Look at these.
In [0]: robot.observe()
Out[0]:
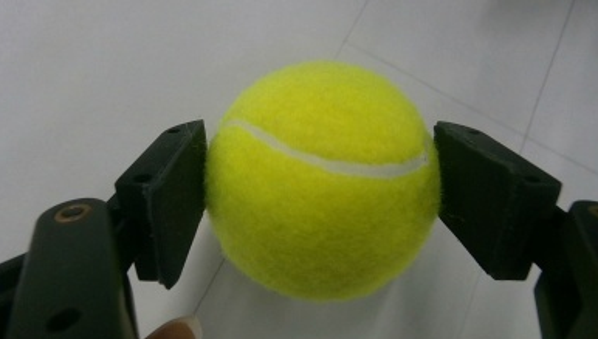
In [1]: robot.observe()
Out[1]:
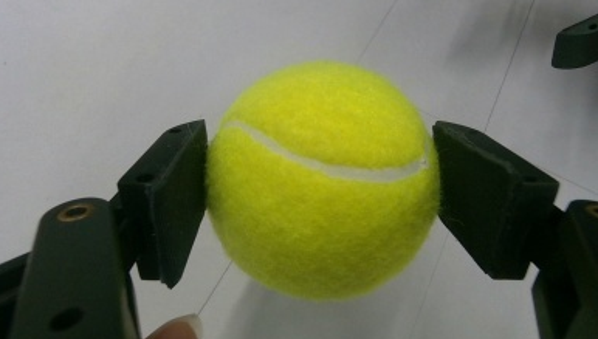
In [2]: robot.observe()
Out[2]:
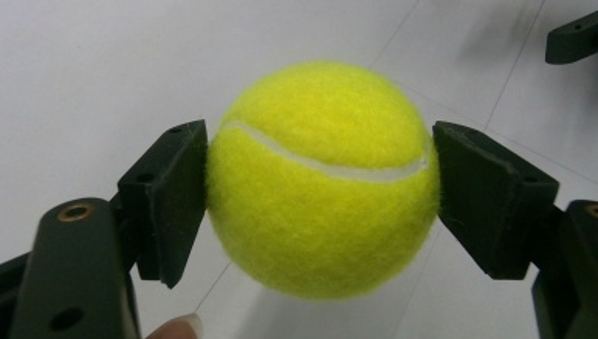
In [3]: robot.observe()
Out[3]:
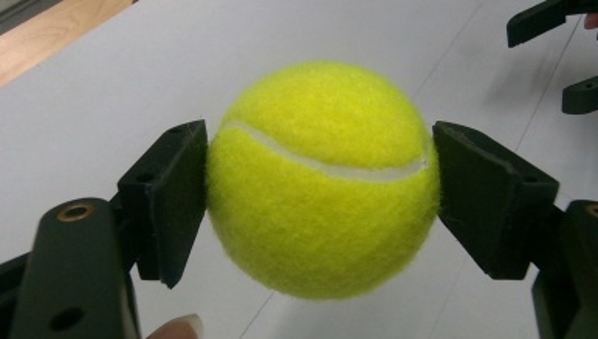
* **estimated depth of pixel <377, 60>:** 32.2 centimetres.
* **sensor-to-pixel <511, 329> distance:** 20.3 centimetres.
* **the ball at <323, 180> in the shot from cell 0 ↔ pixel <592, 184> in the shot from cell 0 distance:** 14.8 centimetres.
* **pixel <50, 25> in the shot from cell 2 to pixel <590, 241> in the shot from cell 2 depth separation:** 19.3 centimetres.
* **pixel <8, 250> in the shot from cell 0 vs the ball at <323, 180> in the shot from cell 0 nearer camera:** The ball at <323, 180> in the shot from cell 0.
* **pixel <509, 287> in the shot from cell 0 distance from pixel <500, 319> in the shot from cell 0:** 1.3 centimetres.
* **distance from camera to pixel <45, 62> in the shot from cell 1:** 21.0 centimetres.
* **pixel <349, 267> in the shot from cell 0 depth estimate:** 7.8 centimetres.
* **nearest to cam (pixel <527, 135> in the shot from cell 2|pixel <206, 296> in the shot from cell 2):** Pixel <206, 296> in the shot from cell 2.
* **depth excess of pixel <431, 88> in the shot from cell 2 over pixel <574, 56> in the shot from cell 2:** 6.3 centimetres.
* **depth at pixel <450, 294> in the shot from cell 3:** 21.2 centimetres.
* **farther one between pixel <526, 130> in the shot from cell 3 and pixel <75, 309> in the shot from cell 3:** Pixel <526, 130> in the shot from cell 3.
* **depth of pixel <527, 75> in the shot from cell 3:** 31.9 centimetres.
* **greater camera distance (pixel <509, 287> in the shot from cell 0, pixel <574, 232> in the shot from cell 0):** Pixel <509, 287> in the shot from cell 0.
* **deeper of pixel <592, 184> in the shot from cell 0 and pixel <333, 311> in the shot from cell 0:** Pixel <592, 184> in the shot from cell 0.
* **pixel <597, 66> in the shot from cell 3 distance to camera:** 32.8 centimetres.
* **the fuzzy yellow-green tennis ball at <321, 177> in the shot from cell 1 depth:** 6.6 centimetres.
